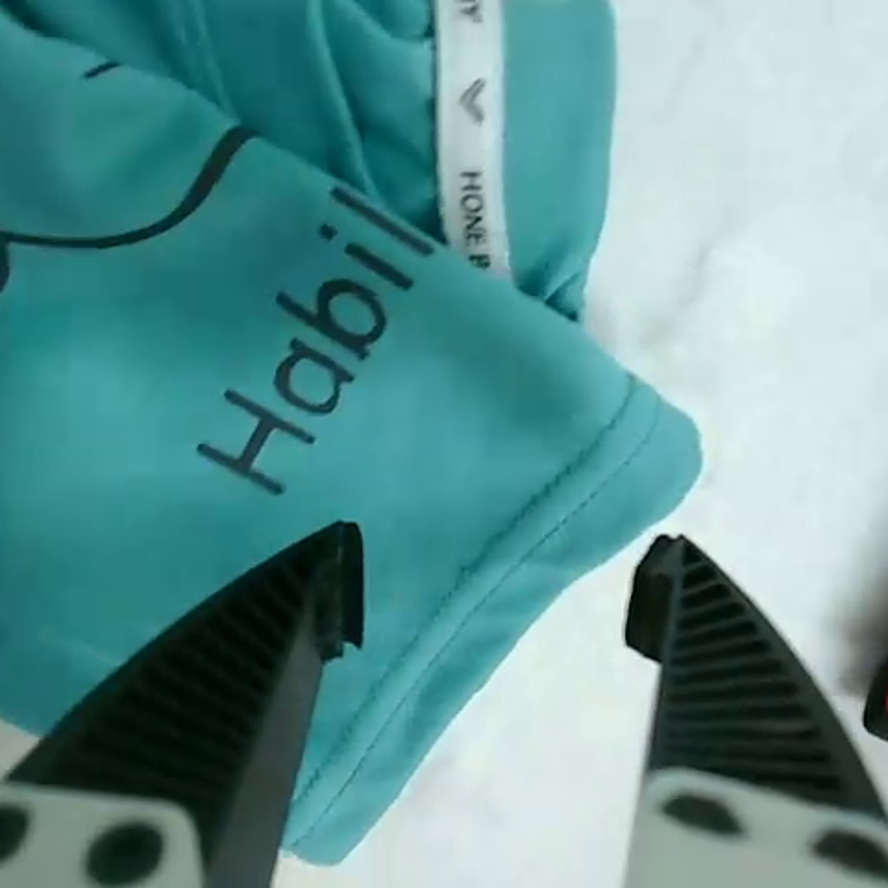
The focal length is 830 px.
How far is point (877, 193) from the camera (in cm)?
15.3
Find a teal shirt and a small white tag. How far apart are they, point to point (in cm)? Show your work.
Teal shirt: at (121, 350), depth ≈ 15.5 cm
Small white tag: at (470, 26), depth ≈ 13.3 cm
Difference in the image plane ≈ 8.0 cm
Depth difference = 15.5 − 13.3 = 2.2 cm
Distance = √(difference in the image plane² + depth difference²) = √(8.0² + 2.2²) = 8.3 cm
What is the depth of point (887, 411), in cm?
17.0
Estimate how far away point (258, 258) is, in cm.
15.1
